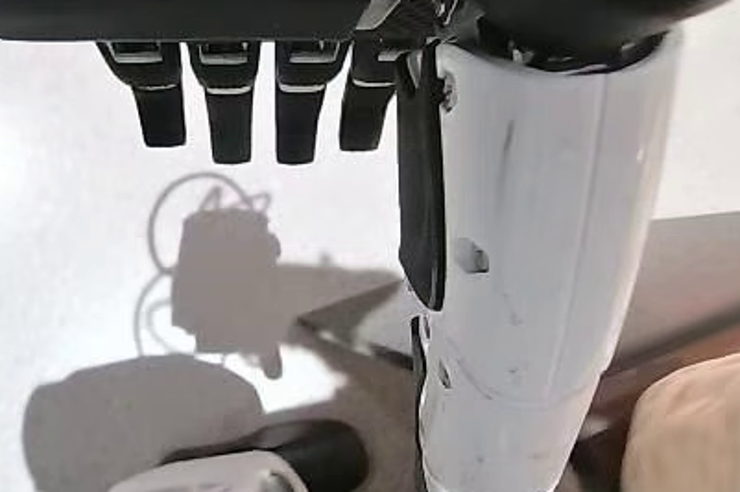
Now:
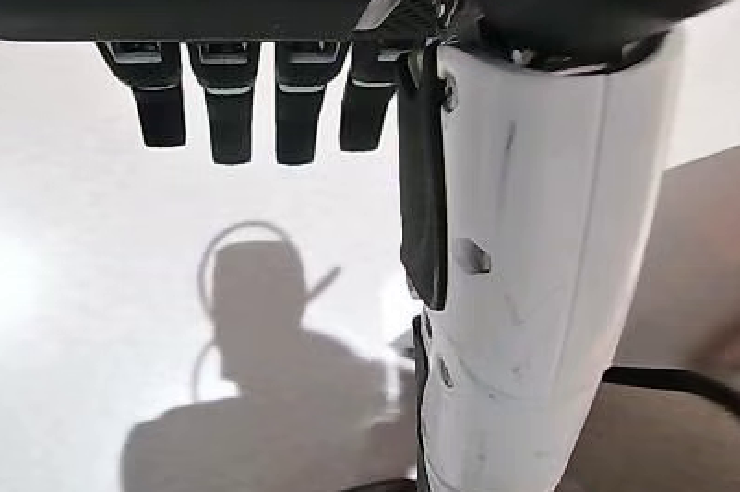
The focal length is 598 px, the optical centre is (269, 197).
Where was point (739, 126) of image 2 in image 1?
[701, 206]
